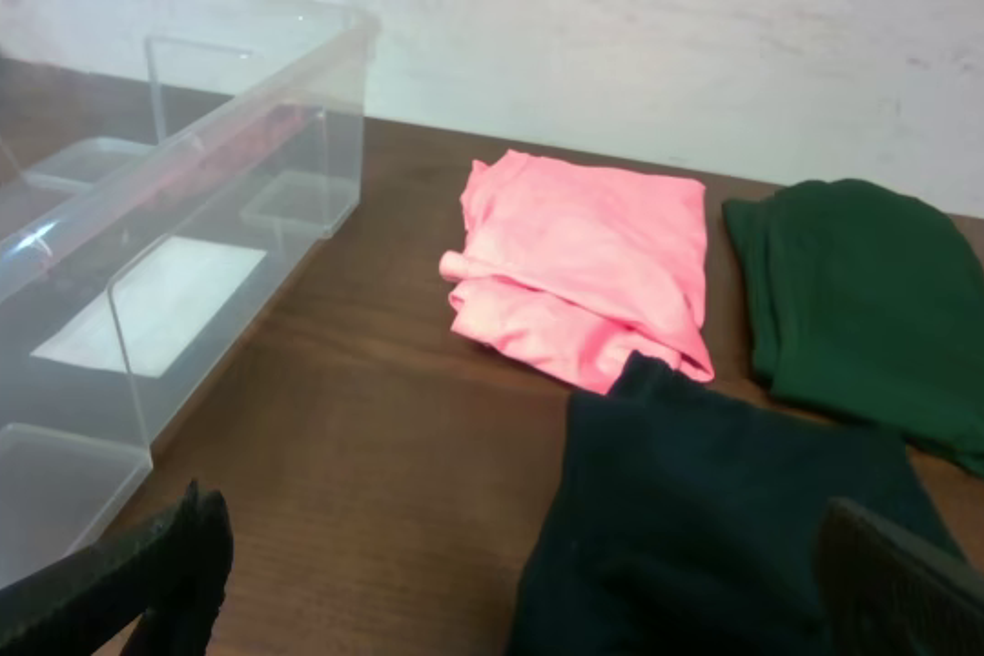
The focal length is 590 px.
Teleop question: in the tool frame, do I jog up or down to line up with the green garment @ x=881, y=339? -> down
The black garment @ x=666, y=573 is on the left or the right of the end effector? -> right
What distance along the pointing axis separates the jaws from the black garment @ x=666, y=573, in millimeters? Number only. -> 92
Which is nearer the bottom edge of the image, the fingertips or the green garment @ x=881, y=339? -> the fingertips
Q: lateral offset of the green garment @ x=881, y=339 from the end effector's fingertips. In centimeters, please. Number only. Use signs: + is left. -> -20.6
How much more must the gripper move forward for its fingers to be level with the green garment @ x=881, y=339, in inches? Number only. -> 9.3
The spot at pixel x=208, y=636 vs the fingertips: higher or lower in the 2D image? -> lower
